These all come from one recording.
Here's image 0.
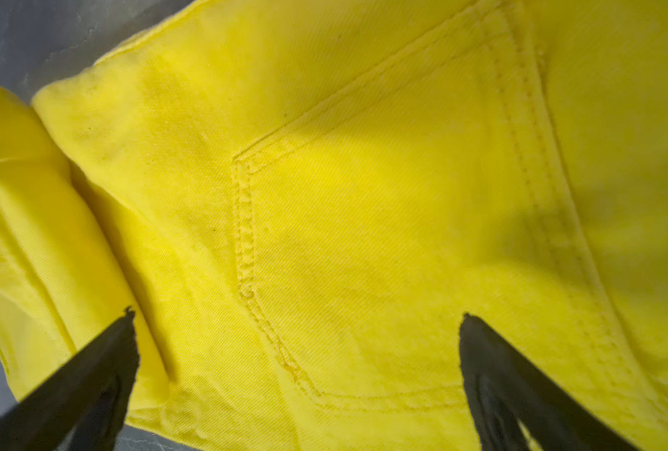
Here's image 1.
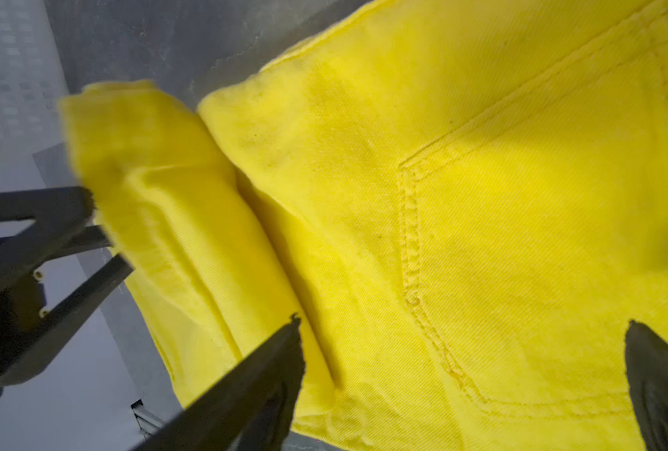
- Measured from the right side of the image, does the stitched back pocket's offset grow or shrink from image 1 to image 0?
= grow
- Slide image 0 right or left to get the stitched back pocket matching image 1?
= right
